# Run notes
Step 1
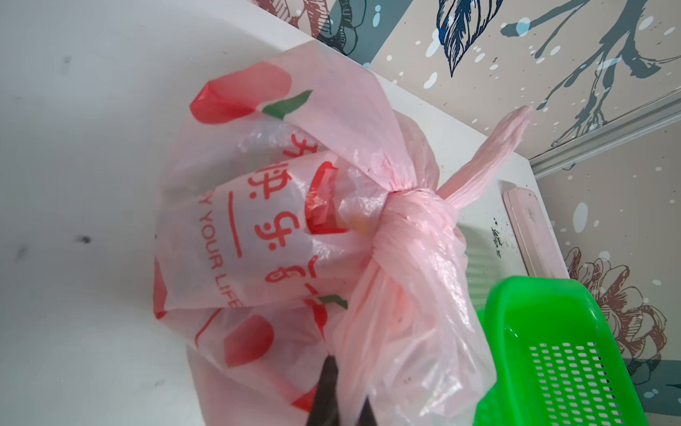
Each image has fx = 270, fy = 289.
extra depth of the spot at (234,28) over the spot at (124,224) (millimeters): 102
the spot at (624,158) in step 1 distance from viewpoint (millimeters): 590
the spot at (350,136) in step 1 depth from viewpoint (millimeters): 121
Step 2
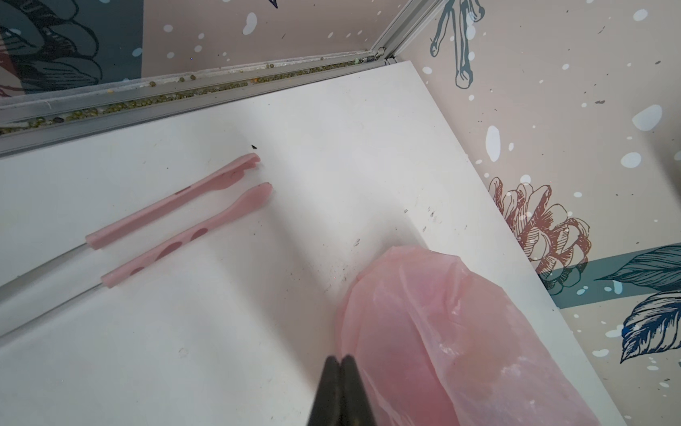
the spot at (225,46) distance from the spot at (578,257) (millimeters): 694
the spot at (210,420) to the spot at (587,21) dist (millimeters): 640
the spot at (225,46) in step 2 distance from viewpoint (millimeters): 314
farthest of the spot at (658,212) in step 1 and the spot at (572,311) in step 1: spot at (658,212) in step 1
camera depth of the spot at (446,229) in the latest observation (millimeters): 428
